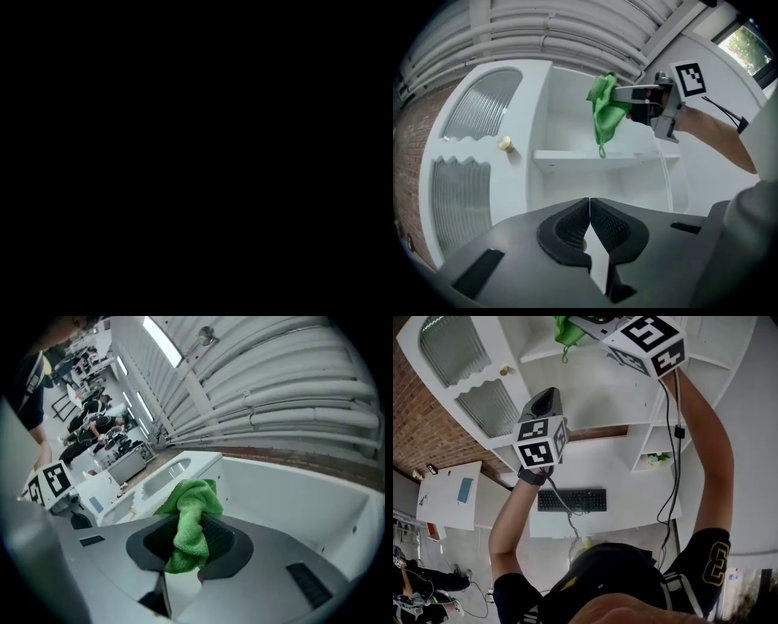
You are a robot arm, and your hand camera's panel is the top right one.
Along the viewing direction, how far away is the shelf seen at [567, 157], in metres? ~0.163 metres
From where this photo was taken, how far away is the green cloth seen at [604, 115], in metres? ~0.189 metres
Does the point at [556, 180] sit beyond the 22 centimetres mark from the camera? yep
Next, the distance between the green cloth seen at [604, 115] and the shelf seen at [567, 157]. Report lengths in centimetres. ~12.0 centimetres
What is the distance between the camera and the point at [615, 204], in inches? ~3.2 inches
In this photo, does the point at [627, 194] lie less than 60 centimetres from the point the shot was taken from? yep
